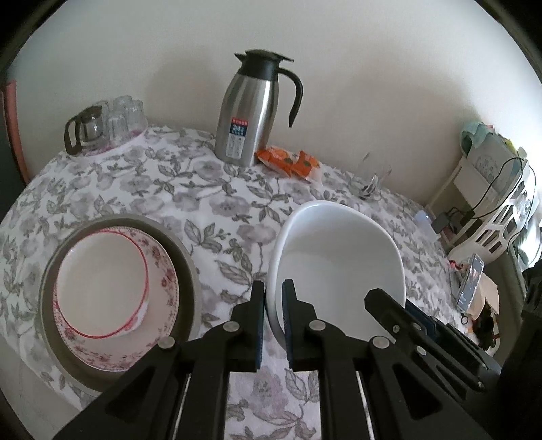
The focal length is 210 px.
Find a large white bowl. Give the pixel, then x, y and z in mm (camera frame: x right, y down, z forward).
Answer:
(338, 261), at (60, 25, 173)

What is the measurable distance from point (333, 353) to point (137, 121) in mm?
643

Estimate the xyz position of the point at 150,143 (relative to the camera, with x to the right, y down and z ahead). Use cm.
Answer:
(-32.0, -24.1, 45.5)

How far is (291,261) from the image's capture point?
17.2 centimetres

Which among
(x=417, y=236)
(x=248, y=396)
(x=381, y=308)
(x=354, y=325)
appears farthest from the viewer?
(x=417, y=236)

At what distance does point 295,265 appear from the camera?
0.564 feet

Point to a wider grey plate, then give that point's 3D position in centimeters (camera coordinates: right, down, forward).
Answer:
(190, 264), at (-9.1, 3.6, 22.3)

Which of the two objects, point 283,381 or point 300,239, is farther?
point 283,381

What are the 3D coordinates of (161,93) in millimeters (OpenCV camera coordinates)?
(-334, -431, 468)

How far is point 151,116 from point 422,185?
101.5 cm

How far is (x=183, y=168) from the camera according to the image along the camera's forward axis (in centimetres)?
42.1

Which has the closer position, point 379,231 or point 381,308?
point 381,308

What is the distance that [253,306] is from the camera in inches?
3.72

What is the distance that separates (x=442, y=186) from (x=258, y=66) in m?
0.789

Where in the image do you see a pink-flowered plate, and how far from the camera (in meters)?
(161, 293), 0.214 meters

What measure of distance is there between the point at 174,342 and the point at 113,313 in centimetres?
20.3

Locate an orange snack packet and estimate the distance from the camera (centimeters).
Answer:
(288, 162), 47.7 centimeters

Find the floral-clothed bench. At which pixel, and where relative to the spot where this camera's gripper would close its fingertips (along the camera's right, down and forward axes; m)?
(217, 210), offset (-0.096, -0.077, 0.241)

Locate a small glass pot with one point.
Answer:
(86, 126)

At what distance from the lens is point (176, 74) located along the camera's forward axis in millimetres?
431

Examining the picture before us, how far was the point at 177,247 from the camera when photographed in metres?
0.231

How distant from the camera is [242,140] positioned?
423mm

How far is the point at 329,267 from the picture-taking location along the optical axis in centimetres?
17.4
